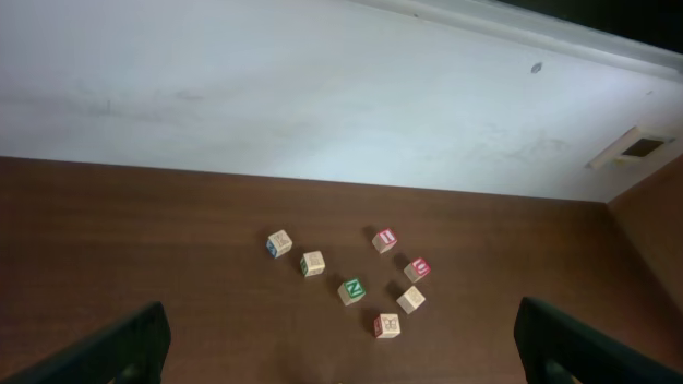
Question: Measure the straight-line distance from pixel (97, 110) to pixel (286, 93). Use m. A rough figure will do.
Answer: My estimate is 0.28 m.

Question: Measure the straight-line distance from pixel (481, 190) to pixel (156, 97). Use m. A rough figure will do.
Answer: My estimate is 0.71 m.

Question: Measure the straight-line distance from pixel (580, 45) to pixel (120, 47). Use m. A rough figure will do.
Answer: My estimate is 0.67 m.

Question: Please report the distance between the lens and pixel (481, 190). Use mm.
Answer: It's about 852 mm away.

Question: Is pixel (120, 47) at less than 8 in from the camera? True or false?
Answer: False

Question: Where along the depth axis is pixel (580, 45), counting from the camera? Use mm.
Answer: Around 544 mm.

